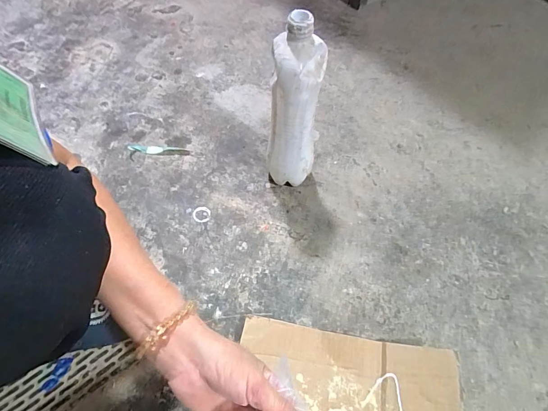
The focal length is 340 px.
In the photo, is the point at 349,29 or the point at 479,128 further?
the point at 349,29

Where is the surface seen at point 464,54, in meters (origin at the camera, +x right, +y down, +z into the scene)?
(0.474, -0.374, 0.837)

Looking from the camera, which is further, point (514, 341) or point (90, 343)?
point (514, 341)

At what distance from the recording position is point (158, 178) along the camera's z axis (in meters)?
0.604

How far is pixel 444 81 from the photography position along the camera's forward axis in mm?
789

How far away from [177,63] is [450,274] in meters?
0.701

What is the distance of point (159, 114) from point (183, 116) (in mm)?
49

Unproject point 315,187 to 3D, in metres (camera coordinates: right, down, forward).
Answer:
(0.076, -0.033, 0.612)

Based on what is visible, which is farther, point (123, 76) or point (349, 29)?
point (349, 29)

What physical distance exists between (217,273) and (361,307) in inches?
8.80

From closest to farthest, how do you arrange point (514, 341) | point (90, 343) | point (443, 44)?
point (90, 343) → point (514, 341) → point (443, 44)

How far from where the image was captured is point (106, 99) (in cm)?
69.7

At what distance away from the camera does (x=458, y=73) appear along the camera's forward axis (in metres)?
0.804

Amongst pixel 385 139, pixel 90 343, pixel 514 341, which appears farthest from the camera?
pixel 385 139

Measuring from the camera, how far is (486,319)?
19.55 inches

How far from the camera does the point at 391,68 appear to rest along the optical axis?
794mm

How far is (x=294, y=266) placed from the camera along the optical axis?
53.2 cm

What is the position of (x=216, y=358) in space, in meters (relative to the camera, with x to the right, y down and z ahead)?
(-0.047, 0.125, 0.277)

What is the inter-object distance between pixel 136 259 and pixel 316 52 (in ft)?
1.041

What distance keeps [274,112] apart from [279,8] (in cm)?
59.8

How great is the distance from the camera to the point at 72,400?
421mm

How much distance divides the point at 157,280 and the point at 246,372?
110mm

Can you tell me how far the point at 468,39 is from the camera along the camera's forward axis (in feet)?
2.852
